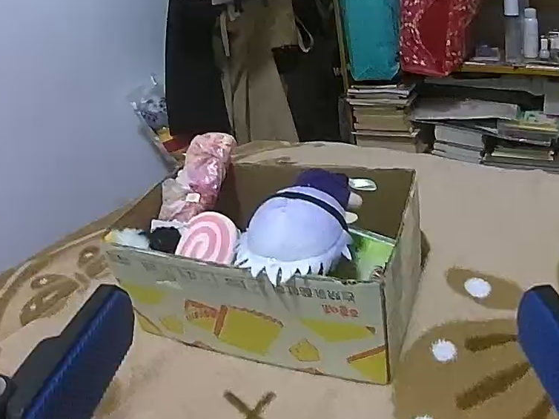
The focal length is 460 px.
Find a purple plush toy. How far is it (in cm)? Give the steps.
Location: (296, 231)
Edges: (248, 224), (347, 228)
Size in the image = √((347 − 248)² + (228 − 224)²) = 99 px
Physical size ≈ 6.6 cm
Distance from the camera = focal length × physical size / size in the image = 460 × 6.6 / 99 = 30.7 cm
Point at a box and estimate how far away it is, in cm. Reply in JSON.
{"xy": [317, 325], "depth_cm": 30.3}
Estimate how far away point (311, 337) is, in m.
0.31
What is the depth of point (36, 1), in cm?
107.9
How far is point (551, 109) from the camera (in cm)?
117.6
